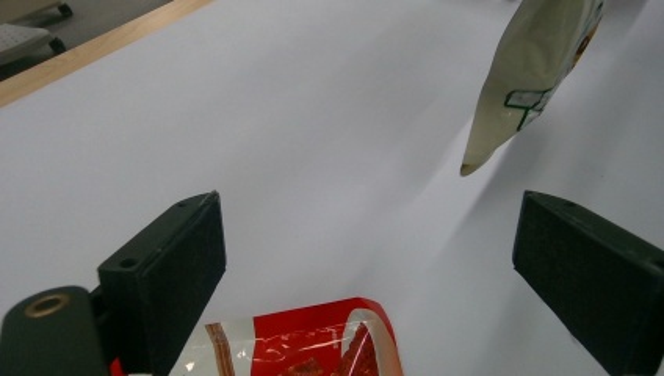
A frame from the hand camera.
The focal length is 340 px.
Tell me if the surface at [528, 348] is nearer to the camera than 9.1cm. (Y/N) N.
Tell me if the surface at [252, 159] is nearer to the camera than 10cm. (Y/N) N.
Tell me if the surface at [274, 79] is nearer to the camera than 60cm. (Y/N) Y.
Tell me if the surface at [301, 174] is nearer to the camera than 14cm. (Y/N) N.
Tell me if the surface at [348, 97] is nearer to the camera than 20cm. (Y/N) N.
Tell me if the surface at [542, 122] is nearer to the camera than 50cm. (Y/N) Y.
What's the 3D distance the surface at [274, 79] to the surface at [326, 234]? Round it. ~15cm.
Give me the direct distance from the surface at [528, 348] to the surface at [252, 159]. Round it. ~19cm.
